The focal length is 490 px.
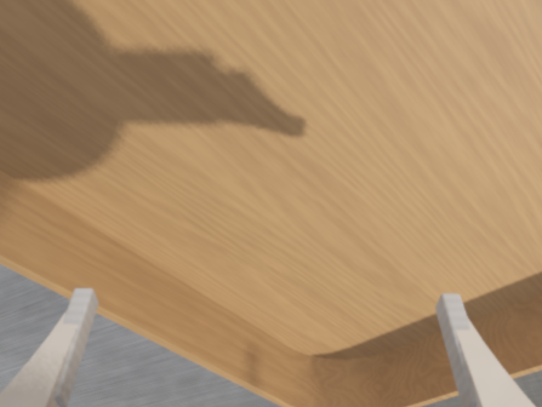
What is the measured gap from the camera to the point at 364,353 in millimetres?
264

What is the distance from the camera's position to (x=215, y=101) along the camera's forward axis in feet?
0.50

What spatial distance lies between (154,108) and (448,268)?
0.14 metres

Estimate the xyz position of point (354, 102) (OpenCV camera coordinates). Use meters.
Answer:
(0.026, -0.032, 0.153)

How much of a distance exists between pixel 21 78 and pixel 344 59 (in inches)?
3.87

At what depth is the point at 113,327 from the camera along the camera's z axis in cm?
25.4

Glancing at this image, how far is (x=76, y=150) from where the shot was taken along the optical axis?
168 millimetres

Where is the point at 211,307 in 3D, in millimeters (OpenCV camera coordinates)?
(-28, 48, 228)

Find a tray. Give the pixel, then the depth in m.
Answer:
(290,125), 0.160 m

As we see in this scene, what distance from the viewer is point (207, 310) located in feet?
0.74

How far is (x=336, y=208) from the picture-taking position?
18.7 cm

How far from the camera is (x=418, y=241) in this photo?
20.0cm

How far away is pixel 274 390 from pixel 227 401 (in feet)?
0.31

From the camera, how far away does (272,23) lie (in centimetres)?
13.5
